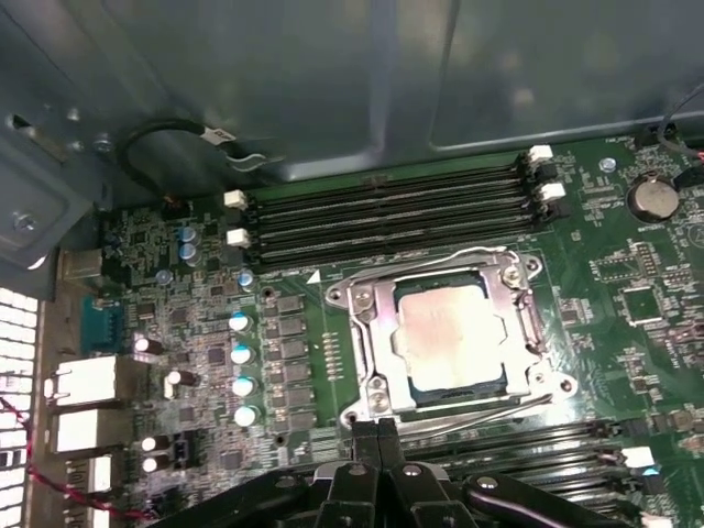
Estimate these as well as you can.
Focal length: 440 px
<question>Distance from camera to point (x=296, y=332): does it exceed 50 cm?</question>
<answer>No.</answer>
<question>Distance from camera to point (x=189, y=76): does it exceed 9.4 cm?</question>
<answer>Yes.</answer>
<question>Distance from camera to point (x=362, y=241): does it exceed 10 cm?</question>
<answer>Yes.</answer>
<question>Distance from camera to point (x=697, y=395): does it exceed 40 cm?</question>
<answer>No.</answer>
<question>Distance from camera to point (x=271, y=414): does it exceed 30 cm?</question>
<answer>No.</answer>
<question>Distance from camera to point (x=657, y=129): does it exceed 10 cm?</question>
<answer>Yes.</answer>
